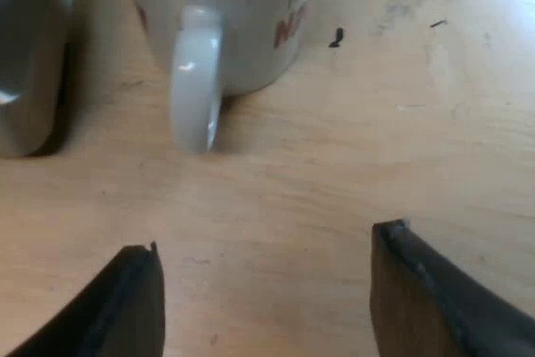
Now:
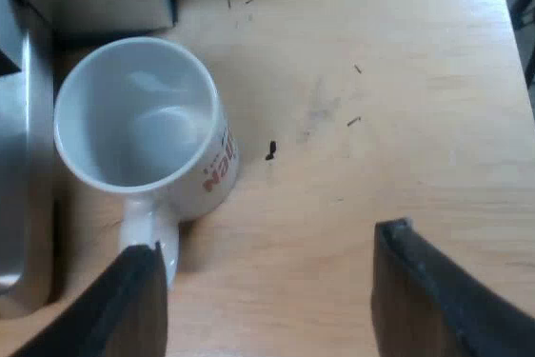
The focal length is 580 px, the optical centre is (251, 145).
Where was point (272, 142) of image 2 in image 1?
[339, 29]
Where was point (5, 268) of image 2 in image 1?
[1, 80]
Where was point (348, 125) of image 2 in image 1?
[432, 26]
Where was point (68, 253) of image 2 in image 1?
[72, 106]
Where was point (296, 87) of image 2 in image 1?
out of view
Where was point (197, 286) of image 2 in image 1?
[228, 171]
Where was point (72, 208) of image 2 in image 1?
[86, 56]
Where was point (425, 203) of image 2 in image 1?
[511, 125]
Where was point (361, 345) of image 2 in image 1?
hidden
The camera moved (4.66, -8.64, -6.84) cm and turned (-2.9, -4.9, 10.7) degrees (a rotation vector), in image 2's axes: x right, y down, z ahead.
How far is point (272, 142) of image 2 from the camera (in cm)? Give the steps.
In image 1: (339, 29)
Lens distortion: small
Without the rotation = (339, 29) rotated by (2.9, 4.9, -10.7) degrees = (365, -23)
Parallax in y = -23 - 142 = -165 px
Pixels from centre = -23 - 145 = -168 px
Depth = (focal length * move down - pixels from centre * move ahead) / parallax = (580 * (-8.64) - (-168) * (-6.84)) / (-165) = (-5011.2 - 1149.12) / (-165) = -6160.32 / (-165) = 37.3 cm
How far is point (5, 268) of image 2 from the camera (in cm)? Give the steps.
In image 1: (1, 80)
Lens distortion: small
Without the rotation = (1, 80) rotated by (2.9, 4.9, -10.7) degrees = (46, 95)
Parallax in y = 95 - 268 = -173 px
Pixels from centre = 95 - 145 = -50 px
Depth = (focal length * move down - pixels from centre * move ahead) / parallax = (580 * (-8.64) - (-50) * (-6.84)) / (-173) = (-5011.2 - 342) / (-173) = -5353.2 / (-173) = 30.9 cm
